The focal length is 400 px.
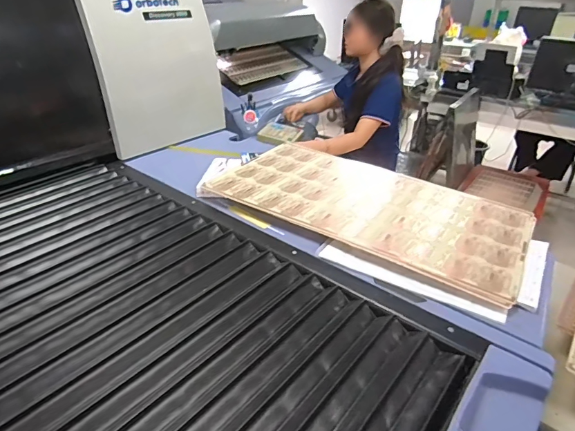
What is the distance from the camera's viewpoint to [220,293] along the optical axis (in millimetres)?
627

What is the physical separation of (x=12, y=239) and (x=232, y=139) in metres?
0.63

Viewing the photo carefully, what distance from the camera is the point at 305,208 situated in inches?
31.48

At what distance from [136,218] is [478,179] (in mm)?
2225

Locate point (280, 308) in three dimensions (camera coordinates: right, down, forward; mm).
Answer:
(-10, 142, 609)

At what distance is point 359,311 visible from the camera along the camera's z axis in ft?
1.97

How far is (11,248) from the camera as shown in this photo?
76.6cm

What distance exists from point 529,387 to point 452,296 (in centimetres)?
15.5

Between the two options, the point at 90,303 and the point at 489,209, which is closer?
the point at 90,303

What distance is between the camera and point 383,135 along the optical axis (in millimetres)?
1754

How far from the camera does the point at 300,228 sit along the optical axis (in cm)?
74.7

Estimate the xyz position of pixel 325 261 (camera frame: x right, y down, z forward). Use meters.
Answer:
(0.065, 0.079, 0.688)

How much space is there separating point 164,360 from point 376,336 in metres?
0.28

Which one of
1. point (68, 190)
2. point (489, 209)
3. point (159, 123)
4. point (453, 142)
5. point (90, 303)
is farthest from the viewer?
point (453, 142)

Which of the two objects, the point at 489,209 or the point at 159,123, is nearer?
the point at 489,209

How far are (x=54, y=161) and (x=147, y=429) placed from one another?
0.72 metres

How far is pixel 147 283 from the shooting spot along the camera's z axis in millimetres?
650

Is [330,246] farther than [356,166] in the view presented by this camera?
No

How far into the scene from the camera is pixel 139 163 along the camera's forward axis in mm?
1026

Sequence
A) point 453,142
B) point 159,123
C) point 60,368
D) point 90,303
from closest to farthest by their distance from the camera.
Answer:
1. point 60,368
2. point 90,303
3. point 159,123
4. point 453,142

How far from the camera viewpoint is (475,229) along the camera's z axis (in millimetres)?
754

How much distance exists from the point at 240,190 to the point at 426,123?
88.55 inches

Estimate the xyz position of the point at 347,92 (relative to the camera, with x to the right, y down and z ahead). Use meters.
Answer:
(0.284, -0.580, 1.880)
